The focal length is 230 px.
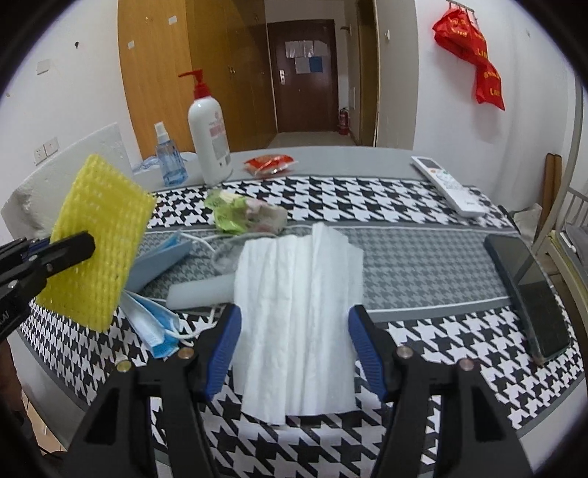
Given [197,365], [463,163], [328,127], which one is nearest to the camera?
[197,365]

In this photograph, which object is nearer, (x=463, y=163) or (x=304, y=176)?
(x=304, y=176)

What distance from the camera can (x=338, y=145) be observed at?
2.767m

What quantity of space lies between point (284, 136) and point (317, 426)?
3.654m

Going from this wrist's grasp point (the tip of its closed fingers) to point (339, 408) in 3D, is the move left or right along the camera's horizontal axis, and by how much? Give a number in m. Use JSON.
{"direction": "right", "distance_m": 0.023}

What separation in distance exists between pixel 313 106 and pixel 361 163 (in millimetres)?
3480

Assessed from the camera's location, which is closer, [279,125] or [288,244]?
[288,244]

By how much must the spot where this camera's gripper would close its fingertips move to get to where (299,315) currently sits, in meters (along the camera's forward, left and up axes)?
(-0.007, -0.002, 0.000)

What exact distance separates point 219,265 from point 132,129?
5.604ft

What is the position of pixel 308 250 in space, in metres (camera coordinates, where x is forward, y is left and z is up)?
(0.144, -0.009, 0.000)

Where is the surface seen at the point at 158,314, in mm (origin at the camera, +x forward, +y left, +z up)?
(139, 99, -47)

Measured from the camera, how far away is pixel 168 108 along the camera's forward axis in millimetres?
1079

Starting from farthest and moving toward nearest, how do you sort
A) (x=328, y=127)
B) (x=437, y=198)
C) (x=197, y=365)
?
1. (x=328, y=127)
2. (x=437, y=198)
3. (x=197, y=365)

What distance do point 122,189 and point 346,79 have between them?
3.801 metres

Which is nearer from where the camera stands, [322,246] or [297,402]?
[297,402]

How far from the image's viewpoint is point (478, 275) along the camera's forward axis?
6.64 inches

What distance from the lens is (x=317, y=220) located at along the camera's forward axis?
0.249 meters

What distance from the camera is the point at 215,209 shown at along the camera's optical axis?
0.229 meters

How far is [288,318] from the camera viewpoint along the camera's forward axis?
0.123m

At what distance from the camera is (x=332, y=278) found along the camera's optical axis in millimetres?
132

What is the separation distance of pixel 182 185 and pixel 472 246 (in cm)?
46.0

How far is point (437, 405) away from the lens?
9.8 centimetres

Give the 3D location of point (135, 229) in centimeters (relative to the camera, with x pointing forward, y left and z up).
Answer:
(13.3, 11.5, 1.5)

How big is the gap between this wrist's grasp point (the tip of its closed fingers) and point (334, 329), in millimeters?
25

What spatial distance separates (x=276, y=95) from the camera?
298.9 centimetres

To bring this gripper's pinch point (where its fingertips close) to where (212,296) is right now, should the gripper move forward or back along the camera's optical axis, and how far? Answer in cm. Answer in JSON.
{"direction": "forward", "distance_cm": 3.1}

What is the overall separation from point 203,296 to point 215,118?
10.90 inches
